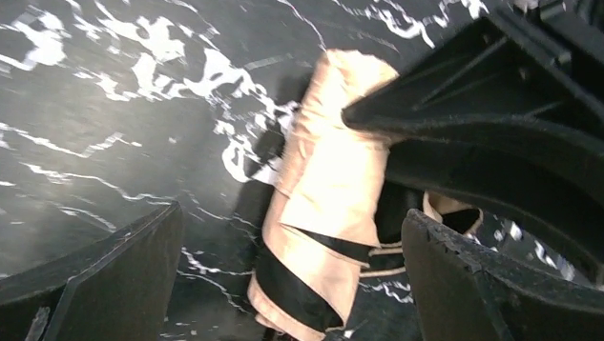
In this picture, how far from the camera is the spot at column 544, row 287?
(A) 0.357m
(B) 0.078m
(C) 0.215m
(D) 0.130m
B
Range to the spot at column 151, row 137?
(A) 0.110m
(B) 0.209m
B
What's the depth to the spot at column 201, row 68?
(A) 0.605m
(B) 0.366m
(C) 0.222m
C
